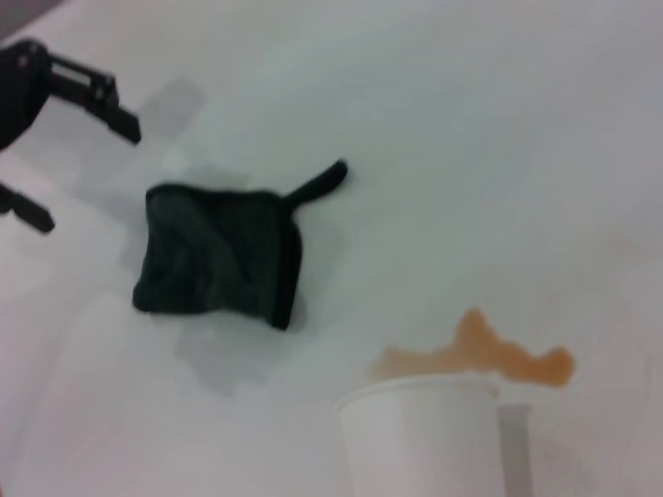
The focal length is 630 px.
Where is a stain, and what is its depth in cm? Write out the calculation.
Position in the image: (478, 349)
Opposite edges: (471, 369), (473, 308)
Size in the image = √((473 - 471)² + (369 - 308)²) = 61 px
Real size ≈ 3.4 cm
Depth = focal length · real size / size in the image = 630 · 3.4 / 61 = 35.1 cm
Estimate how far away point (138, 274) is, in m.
0.413
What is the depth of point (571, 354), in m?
0.308
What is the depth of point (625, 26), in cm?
41.8
